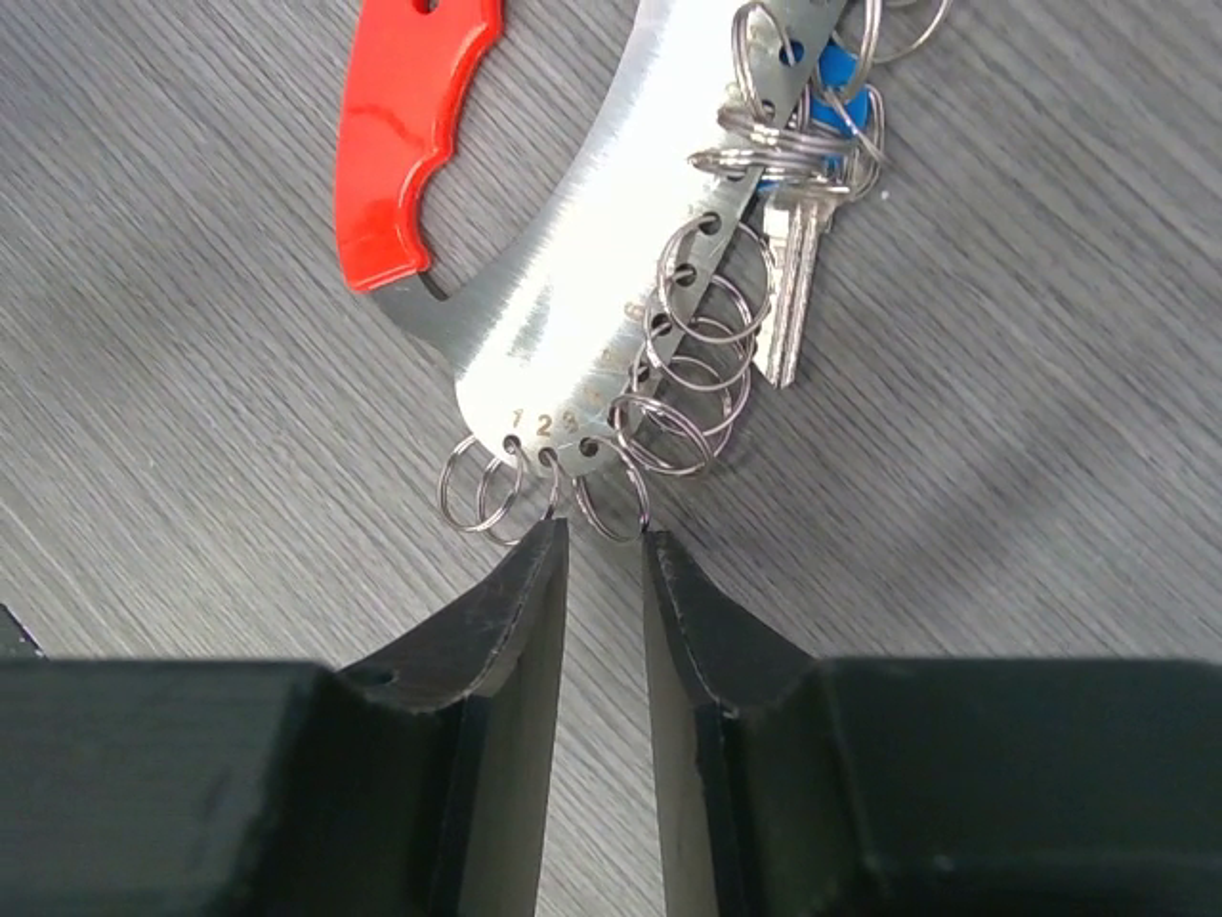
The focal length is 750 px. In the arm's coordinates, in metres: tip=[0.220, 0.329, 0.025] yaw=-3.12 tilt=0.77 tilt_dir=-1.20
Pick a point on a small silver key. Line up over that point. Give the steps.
Small silver key: pixel (799, 214)
Where the gripper would land: (615, 535)
Gap right in the image ≈ 0.035 m
Gap up in the image ≈ 0.063 m
Image right, in the arm's axes = (cos(yaw), sin(yaw)) = (cos(-3.12), sin(-3.12)) = (-1.000, -0.022)
Image up, in the arm's axes = (-sin(yaw), cos(yaw)) = (0.022, -1.000)
Move = gap right × image right + gap up × image up = 0.035 × (-1.000, -0.022) + 0.063 × (0.022, -1.000) = (-0.034, -0.064) m
Goal = tip + move = (0.220, 0.329) + (-0.034, -0.064) = (0.186, 0.265) m
Distance to move = √((-0.034)² + (-0.064)²) = 0.072 m
Lined up to begin with (within 0.02 m)? 0.072 ≥ 0.02, so no
